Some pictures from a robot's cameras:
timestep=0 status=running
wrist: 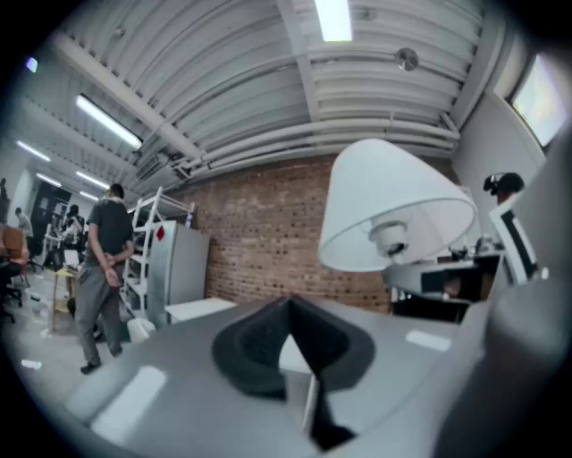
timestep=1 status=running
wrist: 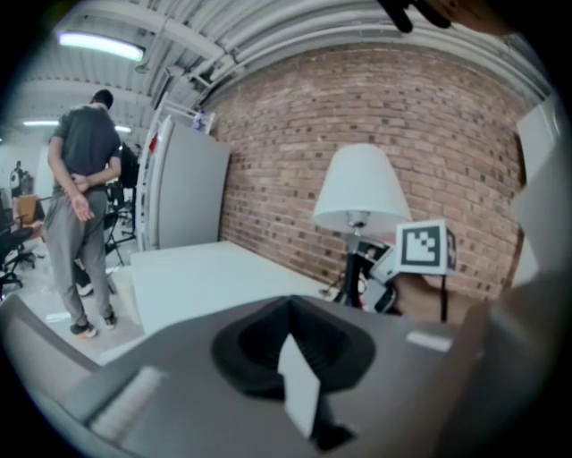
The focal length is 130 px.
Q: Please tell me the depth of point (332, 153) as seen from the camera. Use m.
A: 0.66 metres
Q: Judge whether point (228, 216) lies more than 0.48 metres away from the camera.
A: yep
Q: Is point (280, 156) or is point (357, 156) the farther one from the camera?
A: point (280, 156)
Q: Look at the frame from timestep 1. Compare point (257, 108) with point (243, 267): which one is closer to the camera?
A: point (243, 267)
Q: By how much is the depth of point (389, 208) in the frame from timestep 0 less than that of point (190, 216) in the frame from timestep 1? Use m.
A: 0.78 metres
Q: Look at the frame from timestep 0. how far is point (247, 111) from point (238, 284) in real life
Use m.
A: 2.09 metres
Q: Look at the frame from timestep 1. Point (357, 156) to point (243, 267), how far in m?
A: 0.60 metres
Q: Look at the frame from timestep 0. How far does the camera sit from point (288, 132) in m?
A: 1.22 metres
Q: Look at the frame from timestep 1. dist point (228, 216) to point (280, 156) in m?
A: 0.67 metres
